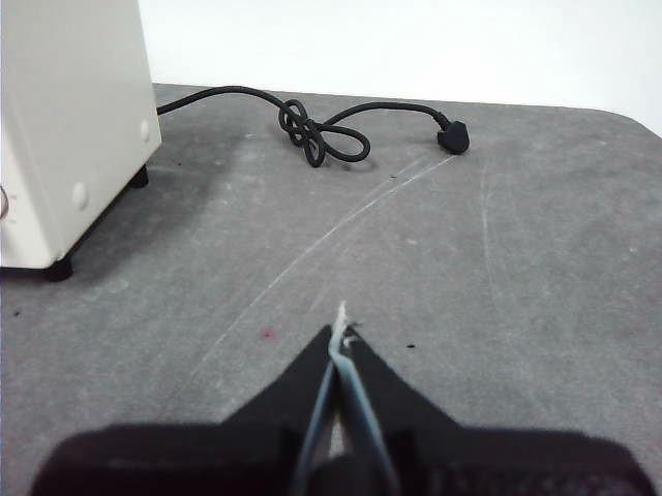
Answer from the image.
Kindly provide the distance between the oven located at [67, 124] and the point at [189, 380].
0.173 m.
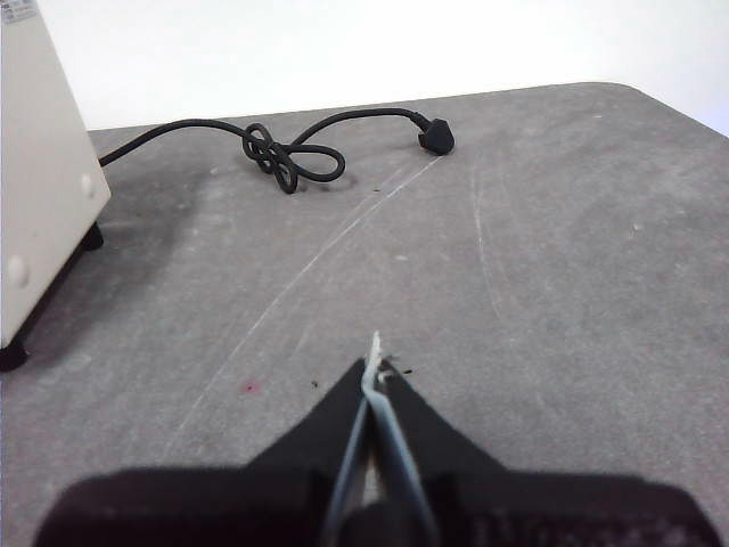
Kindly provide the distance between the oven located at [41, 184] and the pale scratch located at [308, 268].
0.180 m.
